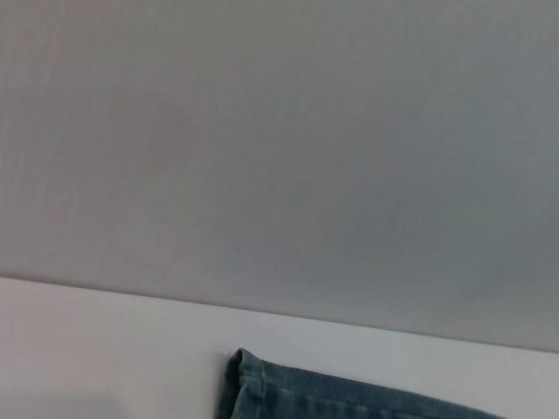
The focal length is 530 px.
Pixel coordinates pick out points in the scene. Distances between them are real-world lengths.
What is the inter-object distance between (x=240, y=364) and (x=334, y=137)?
149 millimetres

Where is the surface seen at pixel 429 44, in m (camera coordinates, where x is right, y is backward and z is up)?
(0.069, -0.237, 0.074)

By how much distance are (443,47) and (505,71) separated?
1.50 inches

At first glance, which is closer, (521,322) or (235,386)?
(235,386)

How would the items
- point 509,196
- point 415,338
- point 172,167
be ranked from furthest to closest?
point 415,338 → point 509,196 → point 172,167

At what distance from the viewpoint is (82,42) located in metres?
0.21

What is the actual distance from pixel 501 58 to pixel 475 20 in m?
0.03

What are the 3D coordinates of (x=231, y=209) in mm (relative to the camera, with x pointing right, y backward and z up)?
(-23, -289, 2)

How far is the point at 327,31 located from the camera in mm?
224

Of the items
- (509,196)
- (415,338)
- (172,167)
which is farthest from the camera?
(415,338)

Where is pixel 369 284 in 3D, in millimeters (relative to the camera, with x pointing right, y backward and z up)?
(65, -363, -49)

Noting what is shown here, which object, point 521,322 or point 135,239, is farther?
point 521,322

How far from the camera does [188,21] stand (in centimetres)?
21.1

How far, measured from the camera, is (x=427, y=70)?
247mm

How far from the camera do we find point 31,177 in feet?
0.83

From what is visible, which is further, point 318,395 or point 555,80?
point 318,395

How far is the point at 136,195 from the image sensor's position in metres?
0.27

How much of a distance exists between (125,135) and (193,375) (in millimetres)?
142

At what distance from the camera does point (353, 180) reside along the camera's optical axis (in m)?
0.29

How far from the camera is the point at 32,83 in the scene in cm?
21.9

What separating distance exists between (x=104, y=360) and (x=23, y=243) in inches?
2.96

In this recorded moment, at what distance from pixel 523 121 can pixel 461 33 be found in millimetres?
72

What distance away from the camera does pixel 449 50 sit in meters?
0.24
